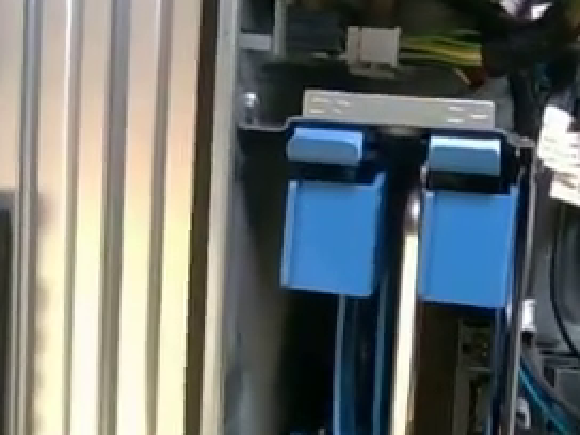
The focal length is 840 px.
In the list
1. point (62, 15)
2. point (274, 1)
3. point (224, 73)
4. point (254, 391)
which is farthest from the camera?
point (62, 15)

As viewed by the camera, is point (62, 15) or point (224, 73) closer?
point (224, 73)

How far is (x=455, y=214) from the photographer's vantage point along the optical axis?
7.55 inches

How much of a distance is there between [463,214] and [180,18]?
0.699 ft

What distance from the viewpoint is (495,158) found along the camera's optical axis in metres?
0.18

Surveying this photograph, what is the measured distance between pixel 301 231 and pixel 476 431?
64 mm

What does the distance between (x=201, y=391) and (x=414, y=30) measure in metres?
0.18

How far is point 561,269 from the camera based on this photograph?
328 millimetres

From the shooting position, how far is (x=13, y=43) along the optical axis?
384 millimetres

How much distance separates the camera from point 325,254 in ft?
0.65

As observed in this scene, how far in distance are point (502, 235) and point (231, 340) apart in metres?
0.07

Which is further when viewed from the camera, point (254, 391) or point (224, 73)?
point (254, 391)

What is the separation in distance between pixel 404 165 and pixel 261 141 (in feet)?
0.12

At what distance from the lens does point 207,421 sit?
0.20 m

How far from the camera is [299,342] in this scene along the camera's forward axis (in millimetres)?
282

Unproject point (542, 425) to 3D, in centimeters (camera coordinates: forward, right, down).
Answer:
(23.9, 7.3, 6.0)

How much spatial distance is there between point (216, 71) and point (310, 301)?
0.360 ft

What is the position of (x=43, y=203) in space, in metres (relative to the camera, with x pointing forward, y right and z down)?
(0.390, -0.109, -0.007)

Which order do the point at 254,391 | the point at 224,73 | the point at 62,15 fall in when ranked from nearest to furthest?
1. the point at 224,73
2. the point at 254,391
3. the point at 62,15

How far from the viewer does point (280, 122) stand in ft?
0.74

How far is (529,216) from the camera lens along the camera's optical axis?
18.8cm

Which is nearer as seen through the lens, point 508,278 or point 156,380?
point 508,278

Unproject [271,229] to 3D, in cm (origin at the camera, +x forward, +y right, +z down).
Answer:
(23.7, -0.5, 0.3)
